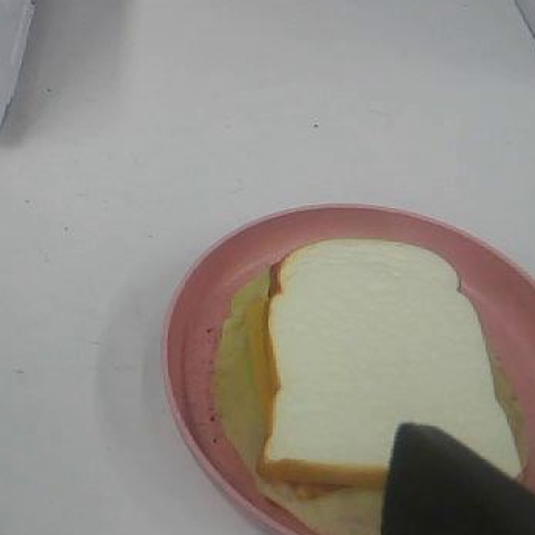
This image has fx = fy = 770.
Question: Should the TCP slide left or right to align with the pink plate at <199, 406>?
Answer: Right

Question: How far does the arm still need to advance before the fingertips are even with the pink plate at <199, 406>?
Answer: 24.5 cm

